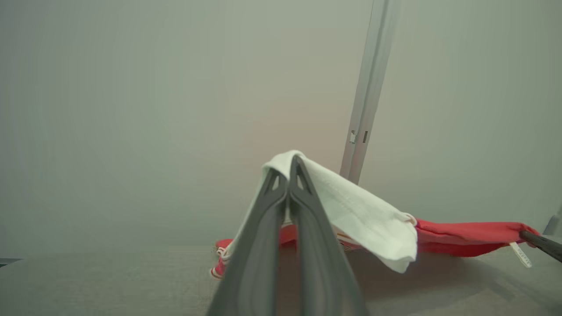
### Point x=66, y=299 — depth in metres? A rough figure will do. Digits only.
0.19

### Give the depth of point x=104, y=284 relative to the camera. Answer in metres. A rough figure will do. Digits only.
0.21

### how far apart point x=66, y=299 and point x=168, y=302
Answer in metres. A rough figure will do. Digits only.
0.10

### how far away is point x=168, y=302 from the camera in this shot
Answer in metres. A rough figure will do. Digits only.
0.20

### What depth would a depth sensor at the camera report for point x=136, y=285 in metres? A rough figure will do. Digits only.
0.21

